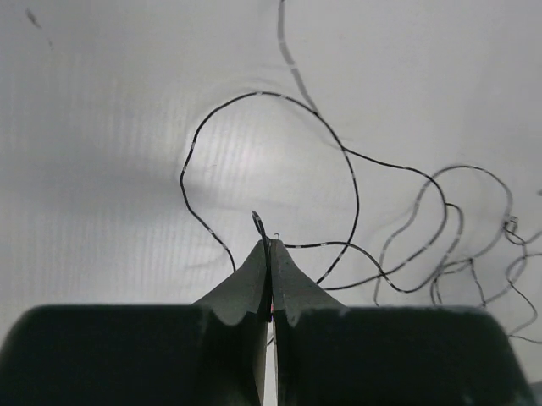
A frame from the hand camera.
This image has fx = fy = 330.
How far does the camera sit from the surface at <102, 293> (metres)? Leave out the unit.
0.196
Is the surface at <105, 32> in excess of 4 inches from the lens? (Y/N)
Y
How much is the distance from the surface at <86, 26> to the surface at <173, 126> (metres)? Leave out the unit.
0.060
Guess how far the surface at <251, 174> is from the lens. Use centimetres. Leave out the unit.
21.1
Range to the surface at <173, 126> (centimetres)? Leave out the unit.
18.6
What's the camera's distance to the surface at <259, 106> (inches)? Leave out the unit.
7.9
